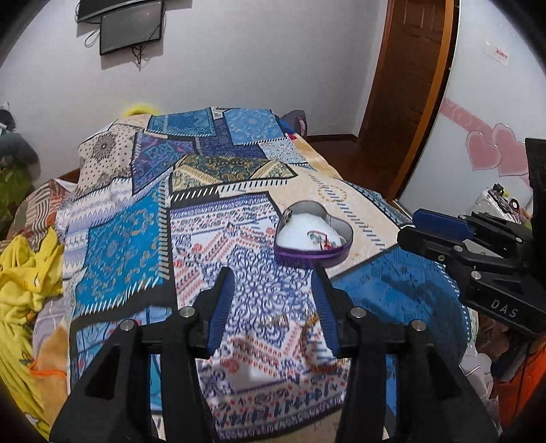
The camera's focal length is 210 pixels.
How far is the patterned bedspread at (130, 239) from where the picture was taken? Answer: about 251 millimetres
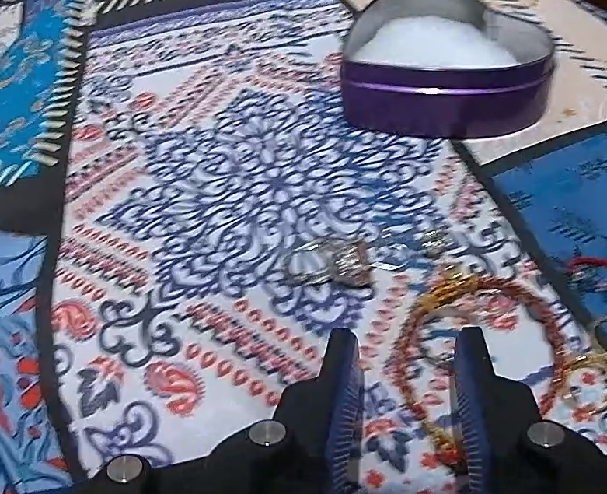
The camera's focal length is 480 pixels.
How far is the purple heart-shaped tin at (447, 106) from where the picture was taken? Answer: about 186 millimetres
